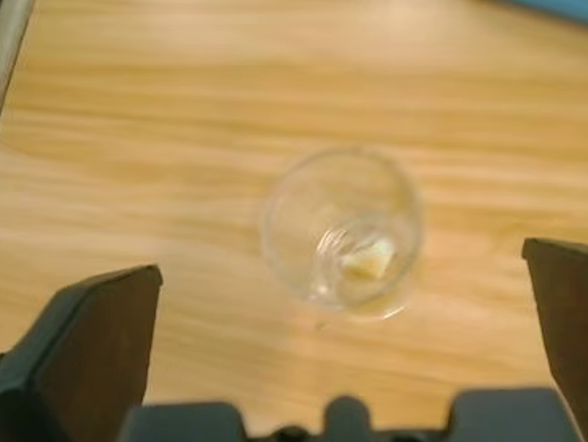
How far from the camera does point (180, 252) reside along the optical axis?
335 mm

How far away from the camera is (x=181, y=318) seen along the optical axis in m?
0.32

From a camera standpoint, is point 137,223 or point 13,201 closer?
point 137,223

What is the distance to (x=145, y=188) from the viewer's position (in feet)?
1.18

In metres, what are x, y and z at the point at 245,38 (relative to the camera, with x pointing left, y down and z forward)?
(0.033, -0.128, 0.368)

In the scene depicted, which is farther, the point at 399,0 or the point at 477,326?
the point at 399,0

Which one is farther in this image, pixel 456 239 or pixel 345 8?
pixel 345 8

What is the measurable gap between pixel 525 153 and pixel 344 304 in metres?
0.14

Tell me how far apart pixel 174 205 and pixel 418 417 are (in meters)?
0.22

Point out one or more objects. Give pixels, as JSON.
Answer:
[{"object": "glass tumbler", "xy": [342, 229]}]

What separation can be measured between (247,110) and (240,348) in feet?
0.54

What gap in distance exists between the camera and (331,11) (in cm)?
35.2

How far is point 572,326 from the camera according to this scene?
89 millimetres

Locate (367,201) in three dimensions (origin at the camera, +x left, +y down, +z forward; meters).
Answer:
(-0.047, -0.012, 0.301)

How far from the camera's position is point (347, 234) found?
29.9cm

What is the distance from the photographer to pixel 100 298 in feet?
0.31

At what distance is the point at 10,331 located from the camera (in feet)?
1.19

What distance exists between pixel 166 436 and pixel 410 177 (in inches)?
10.41
